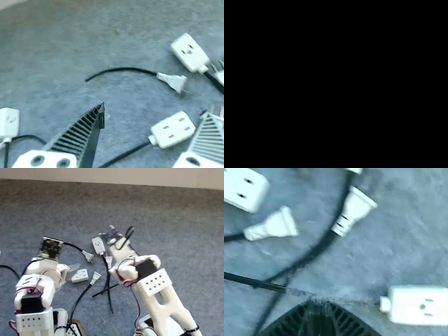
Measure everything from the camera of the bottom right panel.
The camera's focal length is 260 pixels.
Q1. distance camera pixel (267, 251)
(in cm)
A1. 21.9 cm

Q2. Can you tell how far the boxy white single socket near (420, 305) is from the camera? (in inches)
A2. 8.2 in

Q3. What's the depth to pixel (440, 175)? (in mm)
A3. 229 mm

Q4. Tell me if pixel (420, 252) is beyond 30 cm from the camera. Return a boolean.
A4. false

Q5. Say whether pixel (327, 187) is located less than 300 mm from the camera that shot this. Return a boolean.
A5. true

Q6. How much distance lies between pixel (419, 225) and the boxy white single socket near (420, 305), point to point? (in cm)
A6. 6.9 cm

